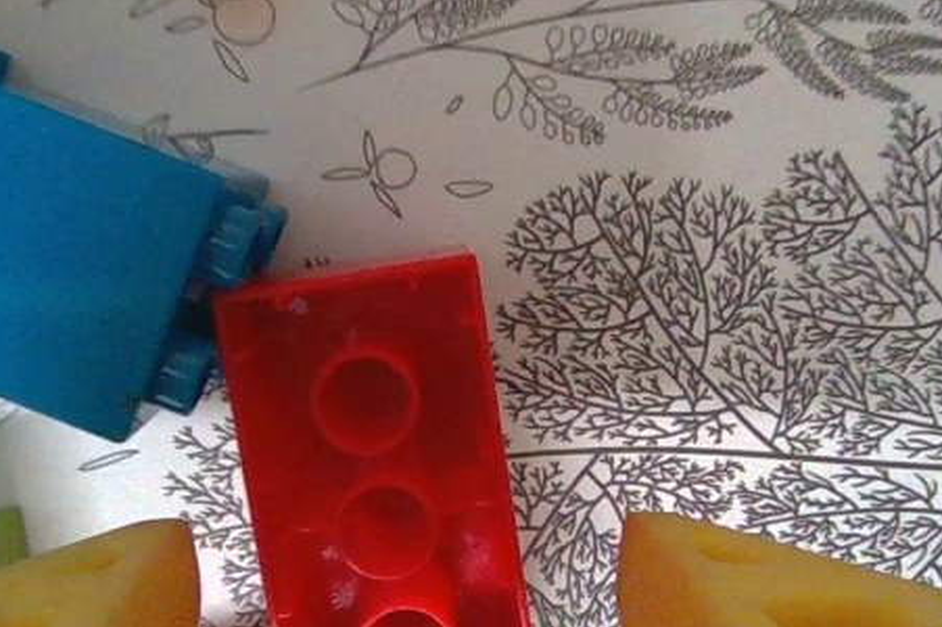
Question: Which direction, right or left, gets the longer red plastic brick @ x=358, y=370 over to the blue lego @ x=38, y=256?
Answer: Left

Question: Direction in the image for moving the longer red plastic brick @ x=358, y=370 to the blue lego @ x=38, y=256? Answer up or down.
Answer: Up

